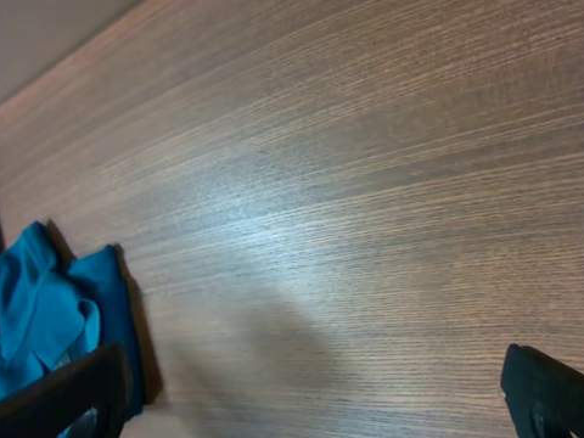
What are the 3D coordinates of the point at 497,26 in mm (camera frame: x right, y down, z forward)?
(122, -115, 224)

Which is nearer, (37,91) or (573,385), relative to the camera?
(573,385)

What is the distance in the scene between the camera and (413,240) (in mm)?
255

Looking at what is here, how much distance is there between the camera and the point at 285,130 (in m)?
0.31

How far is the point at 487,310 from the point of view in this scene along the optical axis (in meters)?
0.23

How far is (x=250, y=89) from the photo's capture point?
324 mm

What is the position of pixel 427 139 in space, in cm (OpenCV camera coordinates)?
(8.8, -5.1, 24.8)

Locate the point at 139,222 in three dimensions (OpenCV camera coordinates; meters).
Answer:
(-0.149, 0.003, 0.401)

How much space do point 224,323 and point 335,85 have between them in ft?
0.71

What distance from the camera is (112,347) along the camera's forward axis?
0.298 ft

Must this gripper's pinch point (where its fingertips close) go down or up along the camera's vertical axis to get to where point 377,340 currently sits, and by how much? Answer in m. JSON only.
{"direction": "down", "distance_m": 0.050}

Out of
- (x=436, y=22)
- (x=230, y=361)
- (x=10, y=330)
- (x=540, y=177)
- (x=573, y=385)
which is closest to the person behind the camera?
(x=573, y=385)

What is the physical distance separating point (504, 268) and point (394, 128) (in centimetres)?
11.3

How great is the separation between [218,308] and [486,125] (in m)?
0.26

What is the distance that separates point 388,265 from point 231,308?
0.477 ft

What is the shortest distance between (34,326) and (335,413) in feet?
1.11

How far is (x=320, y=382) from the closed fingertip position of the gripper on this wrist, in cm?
22.0

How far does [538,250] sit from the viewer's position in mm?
216

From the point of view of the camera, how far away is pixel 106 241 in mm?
431

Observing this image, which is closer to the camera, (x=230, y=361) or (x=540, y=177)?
(x=540, y=177)

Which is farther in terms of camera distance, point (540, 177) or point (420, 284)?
point (420, 284)

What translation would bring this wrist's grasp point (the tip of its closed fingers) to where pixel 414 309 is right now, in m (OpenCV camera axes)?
(0.073, 0.026, 0.161)

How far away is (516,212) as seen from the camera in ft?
0.73

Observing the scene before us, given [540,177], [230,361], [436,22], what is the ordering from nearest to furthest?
[540,177]
[436,22]
[230,361]

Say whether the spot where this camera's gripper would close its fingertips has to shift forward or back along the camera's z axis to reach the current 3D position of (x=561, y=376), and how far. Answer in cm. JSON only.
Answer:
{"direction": "back", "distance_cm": 2.4}

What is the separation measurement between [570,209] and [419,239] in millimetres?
87

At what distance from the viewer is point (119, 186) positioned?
0.42 metres
